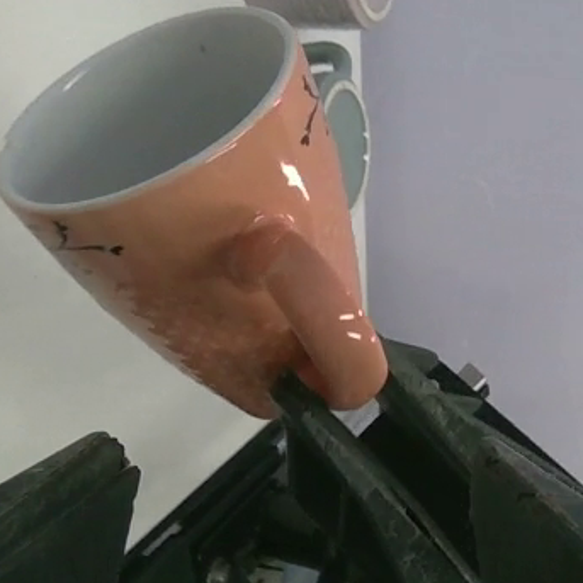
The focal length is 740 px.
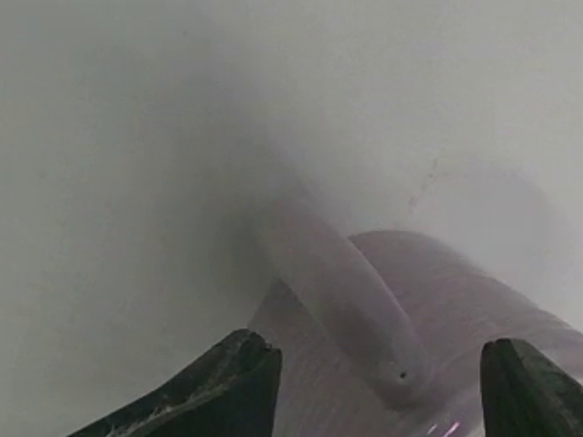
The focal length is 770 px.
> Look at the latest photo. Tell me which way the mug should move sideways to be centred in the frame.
left
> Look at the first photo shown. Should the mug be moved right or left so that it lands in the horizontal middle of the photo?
right
